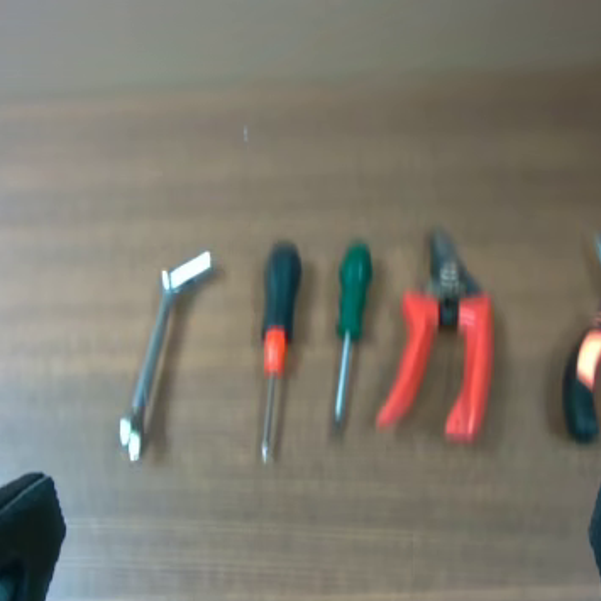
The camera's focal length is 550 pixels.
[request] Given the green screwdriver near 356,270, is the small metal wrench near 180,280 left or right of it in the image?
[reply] left
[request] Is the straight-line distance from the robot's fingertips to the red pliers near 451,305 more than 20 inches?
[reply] no
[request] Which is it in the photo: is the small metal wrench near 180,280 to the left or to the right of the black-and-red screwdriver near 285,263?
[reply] left
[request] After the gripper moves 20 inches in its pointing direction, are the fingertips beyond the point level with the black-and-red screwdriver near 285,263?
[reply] yes
